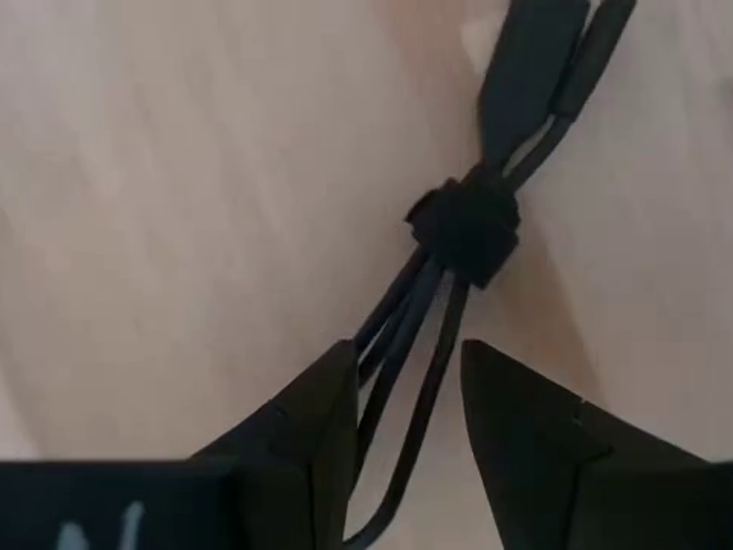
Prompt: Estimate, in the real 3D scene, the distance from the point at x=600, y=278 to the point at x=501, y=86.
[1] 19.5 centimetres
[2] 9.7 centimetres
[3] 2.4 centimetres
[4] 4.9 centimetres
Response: [4]

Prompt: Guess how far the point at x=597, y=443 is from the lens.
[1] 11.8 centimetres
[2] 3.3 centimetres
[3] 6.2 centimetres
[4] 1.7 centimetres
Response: [3]

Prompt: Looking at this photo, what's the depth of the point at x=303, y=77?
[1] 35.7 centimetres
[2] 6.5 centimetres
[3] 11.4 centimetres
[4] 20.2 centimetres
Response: [3]

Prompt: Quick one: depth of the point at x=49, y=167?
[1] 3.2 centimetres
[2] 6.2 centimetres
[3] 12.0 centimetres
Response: [3]

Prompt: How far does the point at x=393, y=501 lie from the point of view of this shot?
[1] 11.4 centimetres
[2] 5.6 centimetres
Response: [1]

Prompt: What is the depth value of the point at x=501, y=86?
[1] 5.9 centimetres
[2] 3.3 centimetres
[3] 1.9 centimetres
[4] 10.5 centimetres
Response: [4]

